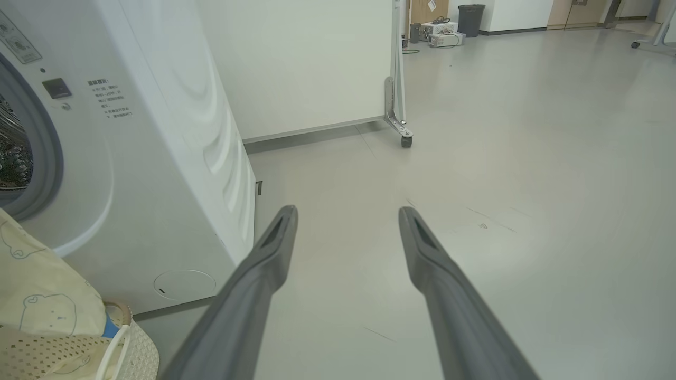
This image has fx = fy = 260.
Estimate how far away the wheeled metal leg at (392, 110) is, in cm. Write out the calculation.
True size ≈ 25.5 cm
Edge pixels: (384, 86), (405, 147)
Size in pixels = √((405 − 384)² + (147 − 86)²) = 65 px
Distance = focal length × true size / size in pixels = 260 × 25.5 / 65 = 102.0 cm
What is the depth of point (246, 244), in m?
0.585
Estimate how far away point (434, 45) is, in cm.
247.4
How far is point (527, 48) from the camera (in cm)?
215.8
